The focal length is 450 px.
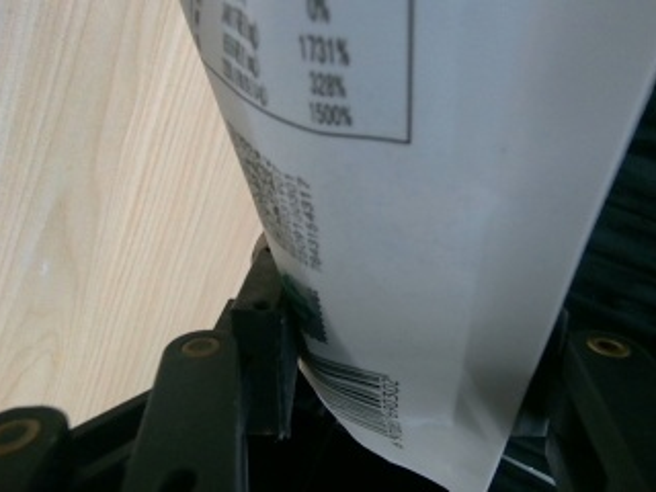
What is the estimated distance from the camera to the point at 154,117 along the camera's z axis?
24.1 cm

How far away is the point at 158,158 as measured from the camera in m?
0.257

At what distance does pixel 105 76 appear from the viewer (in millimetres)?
201

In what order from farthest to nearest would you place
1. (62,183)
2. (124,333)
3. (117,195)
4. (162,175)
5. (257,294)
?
(124,333), (162,175), (117,195), (62,183), (257,294)

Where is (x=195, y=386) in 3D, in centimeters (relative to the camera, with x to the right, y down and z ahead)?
(-1.8, 1.9, 6.2)

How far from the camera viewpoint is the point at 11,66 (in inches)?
6.36

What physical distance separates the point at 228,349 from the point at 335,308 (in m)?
0.018

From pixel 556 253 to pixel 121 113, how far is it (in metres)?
0.217

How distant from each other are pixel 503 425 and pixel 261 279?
0.052m

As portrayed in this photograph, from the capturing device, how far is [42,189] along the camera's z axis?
194 millimetres

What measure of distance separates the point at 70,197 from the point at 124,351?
5.52 inches

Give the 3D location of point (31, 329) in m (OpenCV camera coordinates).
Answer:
(-0.147, 0.041, 0.224)

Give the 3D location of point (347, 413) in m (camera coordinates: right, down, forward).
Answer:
(0.004, 0.035, 0.094)

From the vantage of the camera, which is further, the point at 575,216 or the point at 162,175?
the point at 162,175

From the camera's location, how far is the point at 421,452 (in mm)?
93

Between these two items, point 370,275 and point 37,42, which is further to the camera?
point 37,42

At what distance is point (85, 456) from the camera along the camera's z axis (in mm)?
63

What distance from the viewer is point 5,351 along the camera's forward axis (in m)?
0.214

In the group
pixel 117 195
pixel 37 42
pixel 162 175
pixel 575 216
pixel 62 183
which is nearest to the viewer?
pixel 575 216

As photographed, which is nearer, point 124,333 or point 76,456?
point 76,456

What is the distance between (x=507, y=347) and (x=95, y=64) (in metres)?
0.202

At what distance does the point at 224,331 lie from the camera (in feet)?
0.247

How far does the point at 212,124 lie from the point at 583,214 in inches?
10.78
